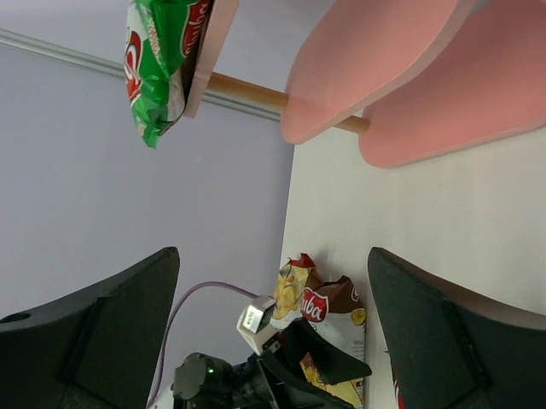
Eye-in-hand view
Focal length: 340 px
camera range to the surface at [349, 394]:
0.525 m.
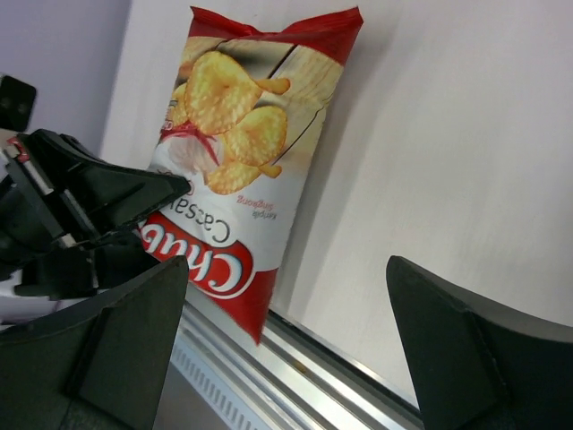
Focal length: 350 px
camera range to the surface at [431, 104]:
0.263 m.
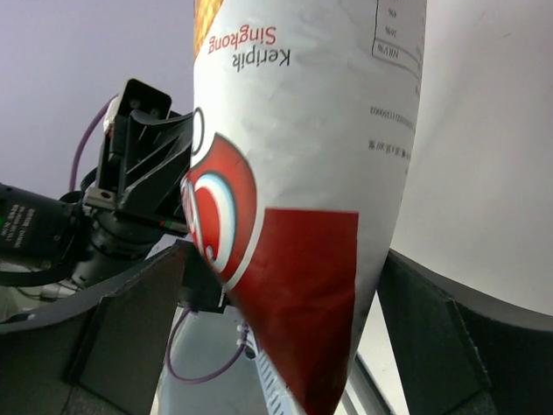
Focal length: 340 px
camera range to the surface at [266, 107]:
0.107 m.
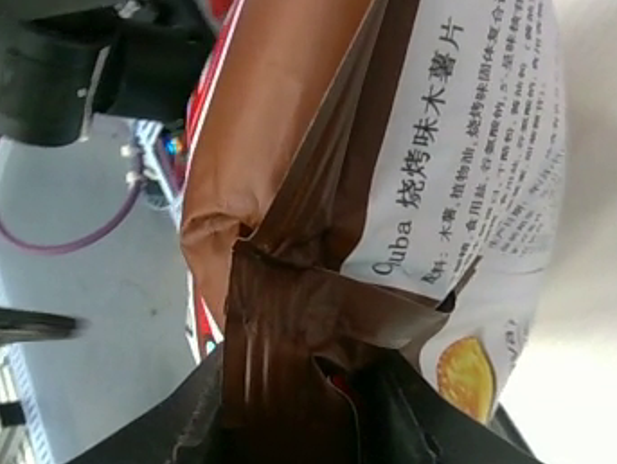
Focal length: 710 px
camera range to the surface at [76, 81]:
0.391 m.
